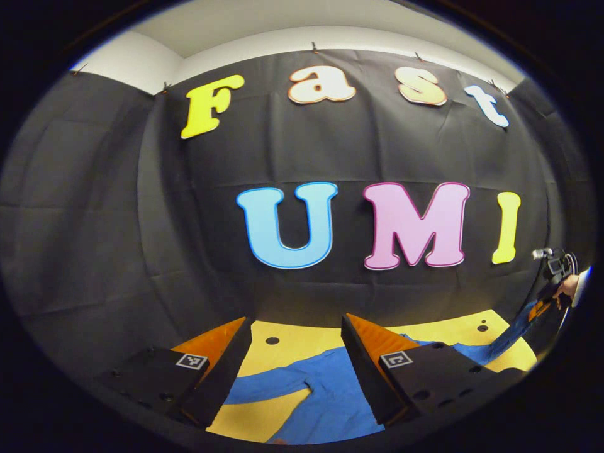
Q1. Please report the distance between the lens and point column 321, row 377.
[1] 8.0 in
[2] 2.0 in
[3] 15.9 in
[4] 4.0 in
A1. [3] 15.9 in

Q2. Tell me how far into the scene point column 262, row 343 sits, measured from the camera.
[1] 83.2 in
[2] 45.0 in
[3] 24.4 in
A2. [3] 24.4 in

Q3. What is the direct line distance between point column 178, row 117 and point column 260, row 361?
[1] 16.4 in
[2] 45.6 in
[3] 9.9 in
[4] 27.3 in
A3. [2] 45.6 in

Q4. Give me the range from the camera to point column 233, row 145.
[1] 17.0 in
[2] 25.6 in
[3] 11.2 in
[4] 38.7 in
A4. [2] 25.6 in

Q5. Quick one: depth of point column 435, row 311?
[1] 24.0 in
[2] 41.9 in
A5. [1] 24.0 in

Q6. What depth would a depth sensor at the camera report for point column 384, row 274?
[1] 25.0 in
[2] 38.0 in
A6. [1] 25.0 in

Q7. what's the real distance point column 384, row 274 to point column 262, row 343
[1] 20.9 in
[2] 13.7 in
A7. [1] 20.9 in

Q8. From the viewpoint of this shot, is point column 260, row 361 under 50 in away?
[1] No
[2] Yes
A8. [2] Yes

